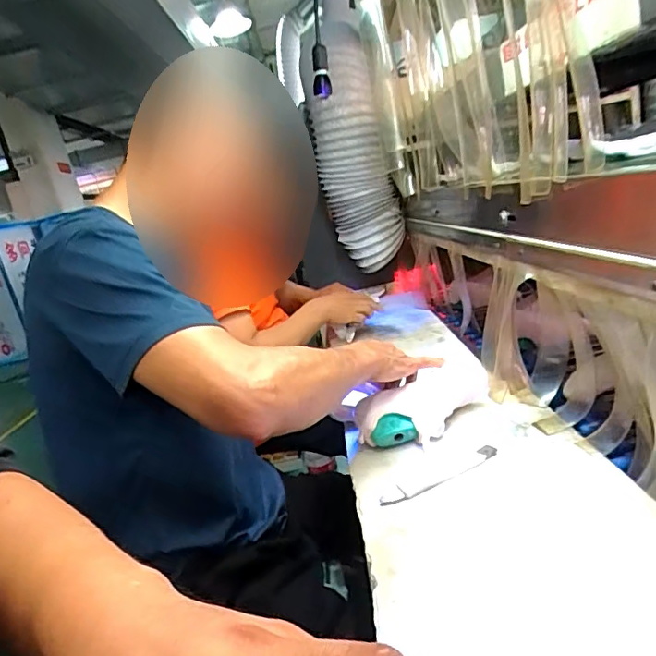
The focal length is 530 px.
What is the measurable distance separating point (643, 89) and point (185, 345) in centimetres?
154.8

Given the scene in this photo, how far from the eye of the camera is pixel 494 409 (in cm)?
81.4

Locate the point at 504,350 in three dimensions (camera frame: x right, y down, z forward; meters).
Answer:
(0.282, 0.036, 0.846)

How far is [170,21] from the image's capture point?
2.24m

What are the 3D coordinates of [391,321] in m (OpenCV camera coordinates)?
(0.174, -0.019, 1.459)

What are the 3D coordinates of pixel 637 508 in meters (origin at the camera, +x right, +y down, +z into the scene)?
(0.314, 0.183, 0.538)

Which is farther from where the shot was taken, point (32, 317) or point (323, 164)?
point (323, 164)

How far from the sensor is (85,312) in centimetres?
58.4

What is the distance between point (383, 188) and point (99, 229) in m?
1.14

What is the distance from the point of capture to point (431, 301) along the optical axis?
1.74m

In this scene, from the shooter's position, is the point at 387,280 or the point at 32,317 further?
the point at 387,280

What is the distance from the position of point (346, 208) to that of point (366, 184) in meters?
0.10

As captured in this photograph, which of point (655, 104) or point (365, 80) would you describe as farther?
point (655, 104)

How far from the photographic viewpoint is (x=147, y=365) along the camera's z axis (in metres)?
0.53

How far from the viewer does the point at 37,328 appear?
0.64m

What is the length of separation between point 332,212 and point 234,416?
50.48 inches

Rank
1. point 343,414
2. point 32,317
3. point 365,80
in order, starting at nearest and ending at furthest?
point 32,317
point 343,414
point 365,80

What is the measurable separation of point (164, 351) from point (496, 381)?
57.9 cm

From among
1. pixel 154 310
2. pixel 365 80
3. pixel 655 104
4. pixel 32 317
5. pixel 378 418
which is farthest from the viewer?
pixel 655 104

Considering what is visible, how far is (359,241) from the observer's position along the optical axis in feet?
5.51

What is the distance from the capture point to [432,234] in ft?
4.41

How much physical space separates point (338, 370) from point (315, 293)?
0.86m

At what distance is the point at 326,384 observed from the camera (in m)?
0.57
